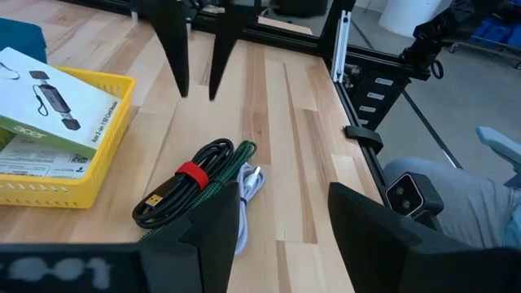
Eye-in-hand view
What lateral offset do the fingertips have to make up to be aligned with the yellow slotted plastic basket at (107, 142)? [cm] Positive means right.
-14.6

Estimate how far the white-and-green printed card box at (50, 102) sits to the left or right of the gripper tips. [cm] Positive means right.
-20.6

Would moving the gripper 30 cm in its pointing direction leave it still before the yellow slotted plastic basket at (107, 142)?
no

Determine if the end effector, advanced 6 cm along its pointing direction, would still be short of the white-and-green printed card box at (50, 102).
yes

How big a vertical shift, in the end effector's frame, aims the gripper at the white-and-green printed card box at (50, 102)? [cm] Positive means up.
1.3

